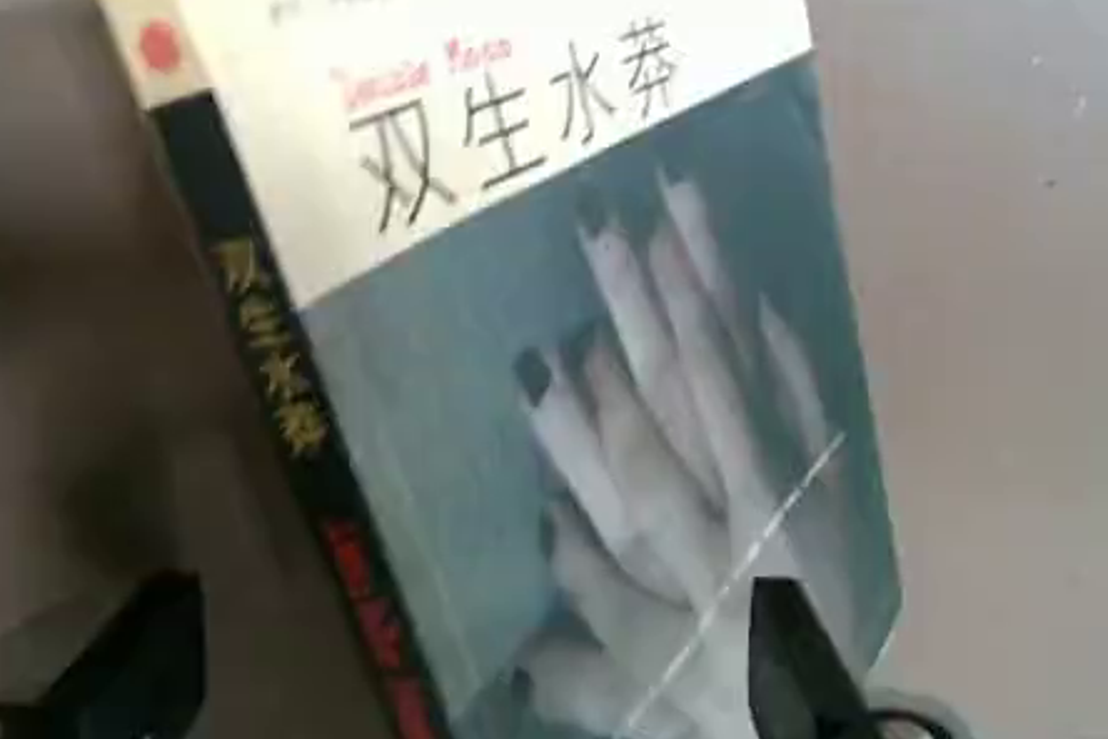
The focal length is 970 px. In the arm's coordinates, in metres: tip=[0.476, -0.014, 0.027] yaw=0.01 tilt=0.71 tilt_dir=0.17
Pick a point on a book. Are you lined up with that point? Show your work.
Book: pixel (487, 123)
Going straight down, the gripper lands at: (482, 595)
Offset right in the image ~ -0.001 m
Offset up in the image ~ 0.075 m
Image right, in the arm's axes = (cos(yaw), sin(yaw)) = (cos(0.01), sin(0.01)) = (1.000, 0.010)
Image up, in the arm's axes = (-sin(yaw), cos(yaw)) = (-0.010, 1.000)
Move = offset right * image right + offset up * image up = -0.001 * (1.000, 0.010) + 0.075 * (-0.010, 1.000) = (-0.002, 0.075) m
New position = tip + move = (0.476, -0.014) + (-0.002, 0.075) = (0.474, 0.061) m
Distance to move = sqrt((-0.002)**2 + 0.075**2) = 0.075 m
Lined up (within 0.02 m)? 0.075 >= 0.02, so no
